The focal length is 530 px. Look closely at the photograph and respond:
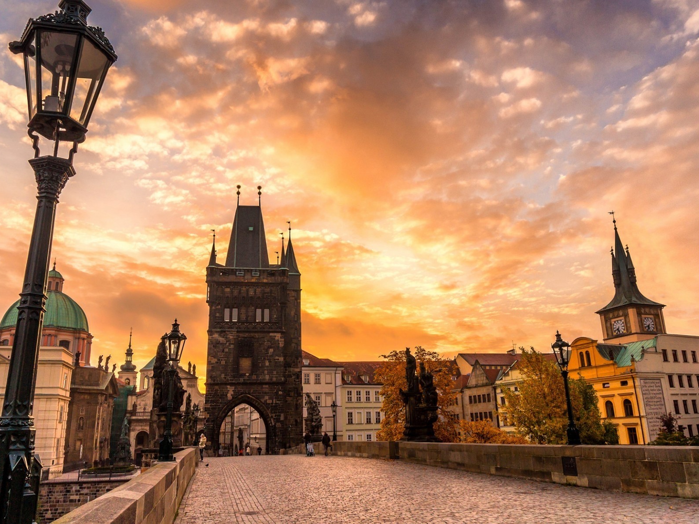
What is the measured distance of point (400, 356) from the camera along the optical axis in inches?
1959

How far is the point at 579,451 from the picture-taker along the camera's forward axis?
36.4 ft

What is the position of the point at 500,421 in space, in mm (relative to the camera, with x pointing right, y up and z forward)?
(19680, -20845, 68392)

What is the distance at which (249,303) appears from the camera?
59.7 meters

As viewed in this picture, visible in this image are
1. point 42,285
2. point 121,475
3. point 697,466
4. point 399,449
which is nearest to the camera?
point 42,285

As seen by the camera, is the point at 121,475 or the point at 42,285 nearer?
the point at 42,285

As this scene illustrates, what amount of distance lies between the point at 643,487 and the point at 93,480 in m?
39.7

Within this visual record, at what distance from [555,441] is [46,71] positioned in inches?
1761

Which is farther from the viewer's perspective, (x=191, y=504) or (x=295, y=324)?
(x=295, y=324)

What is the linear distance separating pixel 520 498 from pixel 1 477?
874 cm

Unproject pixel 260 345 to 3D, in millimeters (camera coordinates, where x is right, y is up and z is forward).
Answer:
(-9894, -9246, 58265)

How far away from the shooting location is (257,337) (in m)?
58.4

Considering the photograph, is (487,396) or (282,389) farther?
(487,396)

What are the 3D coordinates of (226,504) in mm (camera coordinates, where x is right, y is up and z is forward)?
(-2696, -5317, 11535)

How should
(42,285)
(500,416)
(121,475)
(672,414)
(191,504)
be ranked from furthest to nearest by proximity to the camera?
(500,416)
(672,414)
(121,475)
(191,504)
(42,285)

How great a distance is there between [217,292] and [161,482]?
176ft

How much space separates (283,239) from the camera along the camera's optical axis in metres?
71.9

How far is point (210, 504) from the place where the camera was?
11.7 meters

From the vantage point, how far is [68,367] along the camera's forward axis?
180 ft

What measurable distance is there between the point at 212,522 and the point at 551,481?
7.36m

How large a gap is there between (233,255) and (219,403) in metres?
17.5

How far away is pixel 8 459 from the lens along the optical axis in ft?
12.4

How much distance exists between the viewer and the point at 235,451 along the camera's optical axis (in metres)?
79.5
